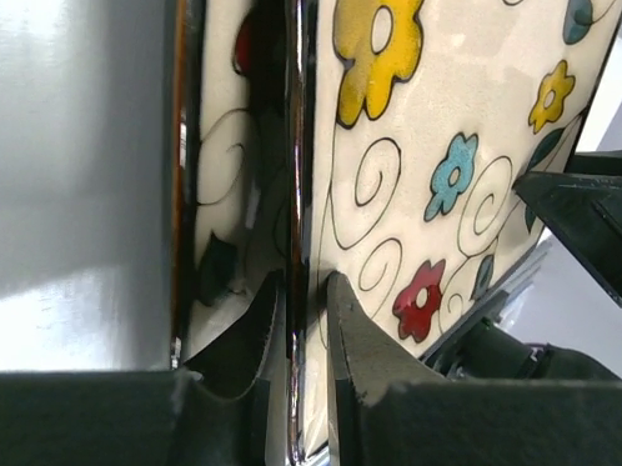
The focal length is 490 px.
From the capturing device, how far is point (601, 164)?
27.8 centimetres

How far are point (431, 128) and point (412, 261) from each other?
0.057 m

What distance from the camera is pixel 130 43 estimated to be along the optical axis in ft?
0.318

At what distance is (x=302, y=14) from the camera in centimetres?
9.4

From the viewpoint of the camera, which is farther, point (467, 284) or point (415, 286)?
point (467, 284)

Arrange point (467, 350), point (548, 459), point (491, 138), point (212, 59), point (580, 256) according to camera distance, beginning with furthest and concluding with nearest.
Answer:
1. point (467, 350)
2. point (580, 256)
3. point (491, 138)
4. point (212, 59)
5. point (548, 459)

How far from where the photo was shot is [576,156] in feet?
0.914

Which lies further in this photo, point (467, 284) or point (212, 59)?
point (467, 284)

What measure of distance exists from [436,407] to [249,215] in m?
0.090

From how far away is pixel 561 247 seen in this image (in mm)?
745

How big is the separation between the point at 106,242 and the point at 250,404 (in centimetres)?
7.4

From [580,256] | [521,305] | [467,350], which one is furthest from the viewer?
[521,305]

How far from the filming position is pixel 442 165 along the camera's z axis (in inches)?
6.84

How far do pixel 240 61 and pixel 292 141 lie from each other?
0.85 inches

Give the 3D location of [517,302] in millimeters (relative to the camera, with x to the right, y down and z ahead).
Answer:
(315, 107, 744)

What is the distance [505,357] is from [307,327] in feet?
1.363

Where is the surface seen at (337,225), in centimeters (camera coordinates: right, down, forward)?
(0.8, -0.2, 13.7)

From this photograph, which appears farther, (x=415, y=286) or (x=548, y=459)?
(x=415, y=286)

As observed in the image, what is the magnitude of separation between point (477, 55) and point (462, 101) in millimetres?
15

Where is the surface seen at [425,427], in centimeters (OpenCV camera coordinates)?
(0.8, 1.4, 3.6)

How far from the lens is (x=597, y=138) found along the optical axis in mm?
607

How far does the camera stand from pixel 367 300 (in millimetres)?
177

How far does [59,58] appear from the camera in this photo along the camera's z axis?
0.089m
